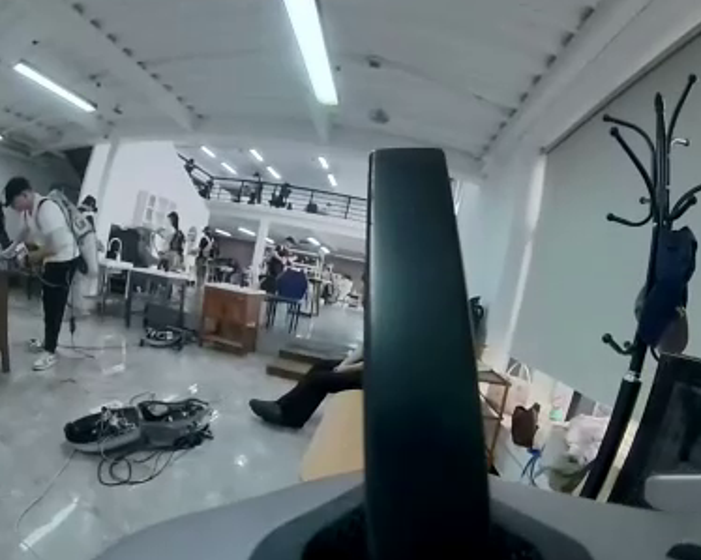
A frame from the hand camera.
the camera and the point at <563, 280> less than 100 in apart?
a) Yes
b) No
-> a) Yes
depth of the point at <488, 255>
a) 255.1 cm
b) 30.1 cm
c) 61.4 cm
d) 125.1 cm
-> a) 255.1 cm
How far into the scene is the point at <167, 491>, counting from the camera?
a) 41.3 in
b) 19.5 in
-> a) 41.3 in
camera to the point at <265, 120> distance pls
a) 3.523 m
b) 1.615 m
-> a) 3.523 m
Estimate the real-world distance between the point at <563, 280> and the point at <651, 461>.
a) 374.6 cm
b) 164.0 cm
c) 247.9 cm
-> b) 164.0 cm
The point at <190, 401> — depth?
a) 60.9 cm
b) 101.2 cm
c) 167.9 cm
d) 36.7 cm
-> c) 167.9 cm
